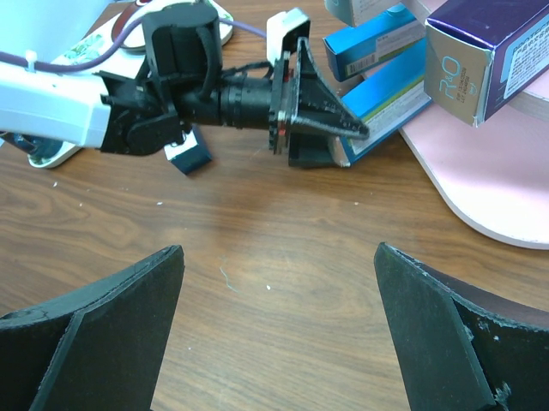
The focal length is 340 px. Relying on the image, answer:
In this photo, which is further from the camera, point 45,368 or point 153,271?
point 153,271

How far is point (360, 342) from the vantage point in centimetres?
32.9

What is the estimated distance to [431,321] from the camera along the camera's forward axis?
0.09 m

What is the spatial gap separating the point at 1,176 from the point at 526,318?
0.81 m

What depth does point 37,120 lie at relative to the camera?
0.942 feet

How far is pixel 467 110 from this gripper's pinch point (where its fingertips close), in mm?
126

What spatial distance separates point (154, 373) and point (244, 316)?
26.4 centimetres

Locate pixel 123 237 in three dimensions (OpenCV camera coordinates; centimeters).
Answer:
(-22.4, 3.8, 47.6)

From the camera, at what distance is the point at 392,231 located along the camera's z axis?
1.206ft

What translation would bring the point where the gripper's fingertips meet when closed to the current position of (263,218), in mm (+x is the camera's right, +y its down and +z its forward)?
(-21, -8, 273)

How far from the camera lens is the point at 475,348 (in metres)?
0.07

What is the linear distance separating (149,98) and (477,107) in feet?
0.92

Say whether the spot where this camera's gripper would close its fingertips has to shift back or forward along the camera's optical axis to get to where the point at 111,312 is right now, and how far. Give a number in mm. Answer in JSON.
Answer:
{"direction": "back", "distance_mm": 63}

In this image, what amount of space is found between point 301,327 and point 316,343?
0.072ft

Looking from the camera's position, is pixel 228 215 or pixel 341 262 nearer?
pixel 341 262

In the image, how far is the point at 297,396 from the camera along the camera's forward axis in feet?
1.06

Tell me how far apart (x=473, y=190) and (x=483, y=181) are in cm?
1.4

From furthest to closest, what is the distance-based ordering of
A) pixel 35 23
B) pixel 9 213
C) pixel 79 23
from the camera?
pixel 79 23 > pixel 35 23 > pixel 9 213

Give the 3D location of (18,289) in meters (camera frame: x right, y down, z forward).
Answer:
(-0.387, 0.117, 0.490)

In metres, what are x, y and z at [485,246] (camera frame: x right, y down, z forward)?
(0.204, 0.035, 0.333)

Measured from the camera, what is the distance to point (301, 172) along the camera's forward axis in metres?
0.44

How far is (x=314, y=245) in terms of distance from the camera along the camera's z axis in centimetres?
38.8

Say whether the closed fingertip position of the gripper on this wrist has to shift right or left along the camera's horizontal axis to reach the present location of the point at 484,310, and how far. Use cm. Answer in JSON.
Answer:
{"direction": "right", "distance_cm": 4.7}

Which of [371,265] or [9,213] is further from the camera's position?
[9,213]

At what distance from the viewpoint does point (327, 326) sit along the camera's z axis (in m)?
0.34

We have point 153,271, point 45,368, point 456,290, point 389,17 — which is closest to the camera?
point 45,368

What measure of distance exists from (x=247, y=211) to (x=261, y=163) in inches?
2.87
